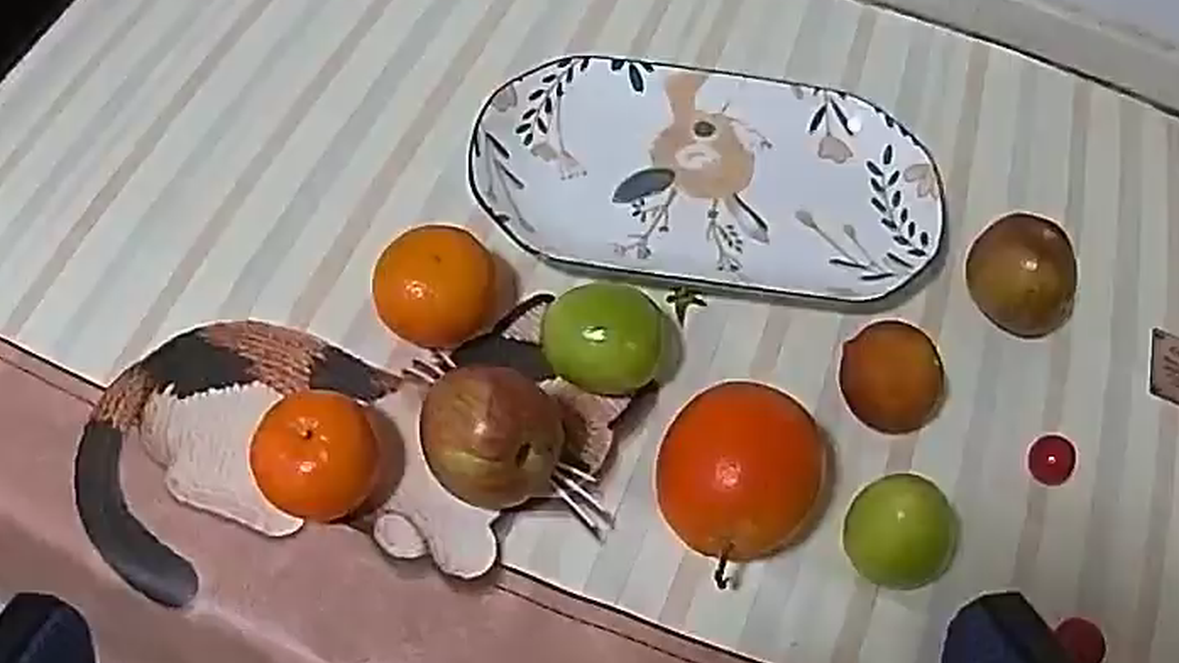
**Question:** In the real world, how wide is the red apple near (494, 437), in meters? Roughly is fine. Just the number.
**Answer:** 0.07

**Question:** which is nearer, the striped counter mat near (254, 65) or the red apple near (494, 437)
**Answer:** red apple

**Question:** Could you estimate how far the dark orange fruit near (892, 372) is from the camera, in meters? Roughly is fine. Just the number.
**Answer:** 0.48

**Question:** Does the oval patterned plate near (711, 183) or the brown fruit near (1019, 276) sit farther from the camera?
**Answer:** oval patterned plate

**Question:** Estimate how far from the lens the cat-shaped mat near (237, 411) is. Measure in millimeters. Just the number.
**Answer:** 525

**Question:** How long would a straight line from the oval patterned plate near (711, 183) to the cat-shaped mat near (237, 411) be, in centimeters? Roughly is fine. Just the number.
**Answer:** 30

